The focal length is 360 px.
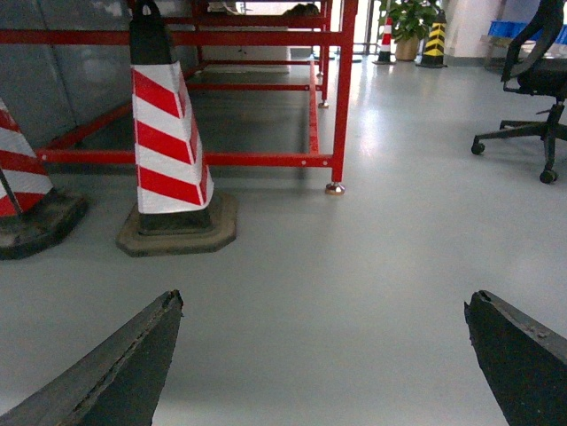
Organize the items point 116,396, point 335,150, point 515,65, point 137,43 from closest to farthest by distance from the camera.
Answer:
point 116,396, point 137,43, point 335,150, point 515,65

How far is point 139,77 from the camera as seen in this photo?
924 mm

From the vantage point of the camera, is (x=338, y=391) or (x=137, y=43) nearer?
(x=338, y=391)

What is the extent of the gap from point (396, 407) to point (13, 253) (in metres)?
1.105

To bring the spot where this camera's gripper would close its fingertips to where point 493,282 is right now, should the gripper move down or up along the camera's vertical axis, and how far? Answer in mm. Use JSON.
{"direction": "down", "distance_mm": 149}

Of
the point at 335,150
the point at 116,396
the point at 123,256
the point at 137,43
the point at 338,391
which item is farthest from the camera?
the point at 335,150

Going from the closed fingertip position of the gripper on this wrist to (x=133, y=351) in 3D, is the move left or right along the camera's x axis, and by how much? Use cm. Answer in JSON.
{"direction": "left", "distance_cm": 4.1}

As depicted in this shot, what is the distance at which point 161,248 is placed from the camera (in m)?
1.060

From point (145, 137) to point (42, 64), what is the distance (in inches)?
42.42

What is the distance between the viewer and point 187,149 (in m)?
1.018

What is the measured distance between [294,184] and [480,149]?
1028mm

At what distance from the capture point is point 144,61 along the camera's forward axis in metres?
0.911

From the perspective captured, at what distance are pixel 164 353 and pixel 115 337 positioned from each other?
15 millimetres

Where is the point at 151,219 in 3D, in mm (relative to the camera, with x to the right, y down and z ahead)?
(-424, -3, 1088)

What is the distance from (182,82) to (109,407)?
1072mm

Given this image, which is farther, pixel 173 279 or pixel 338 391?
pixel 173 279

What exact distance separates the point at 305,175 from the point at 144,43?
2.819ft

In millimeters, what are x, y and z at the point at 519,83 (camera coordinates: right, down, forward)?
(1053, -626, 1610)

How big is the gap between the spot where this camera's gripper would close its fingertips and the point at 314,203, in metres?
1.268

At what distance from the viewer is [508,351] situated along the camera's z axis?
8.3 centimetres

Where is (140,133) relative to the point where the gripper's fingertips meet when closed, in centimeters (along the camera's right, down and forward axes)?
(-42.0, -26.3, 87.6)

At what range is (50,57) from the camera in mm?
1665

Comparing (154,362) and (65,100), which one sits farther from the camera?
(65,100)

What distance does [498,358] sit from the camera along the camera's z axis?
3.40 inches

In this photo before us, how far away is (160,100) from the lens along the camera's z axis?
954 mm

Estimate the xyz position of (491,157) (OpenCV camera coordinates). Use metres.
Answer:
(1.036, -0.324, 1.809)

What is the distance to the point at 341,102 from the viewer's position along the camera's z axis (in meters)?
1.232
